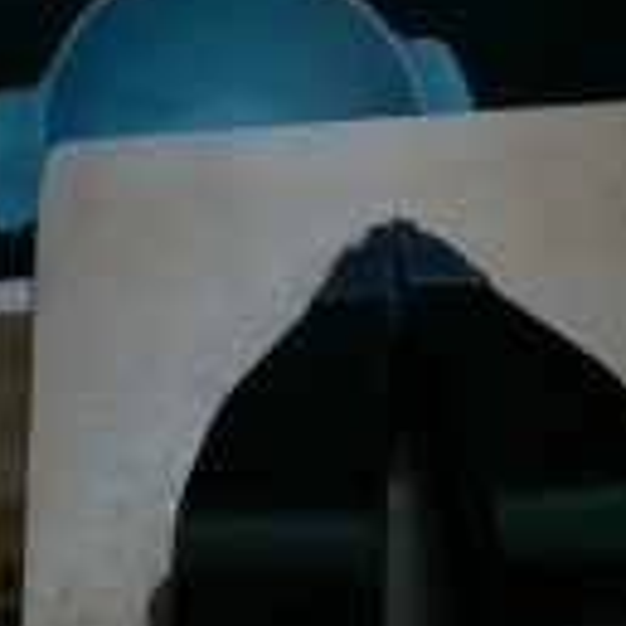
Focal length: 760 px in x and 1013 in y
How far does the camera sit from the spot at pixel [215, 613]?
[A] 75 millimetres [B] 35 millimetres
A
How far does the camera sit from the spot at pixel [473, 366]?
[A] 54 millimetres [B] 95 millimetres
B
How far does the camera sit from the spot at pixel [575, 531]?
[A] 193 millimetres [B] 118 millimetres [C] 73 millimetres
C
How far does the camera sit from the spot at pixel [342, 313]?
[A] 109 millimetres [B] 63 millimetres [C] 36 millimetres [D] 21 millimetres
A
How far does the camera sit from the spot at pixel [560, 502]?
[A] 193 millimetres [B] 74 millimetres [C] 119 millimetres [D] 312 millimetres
B
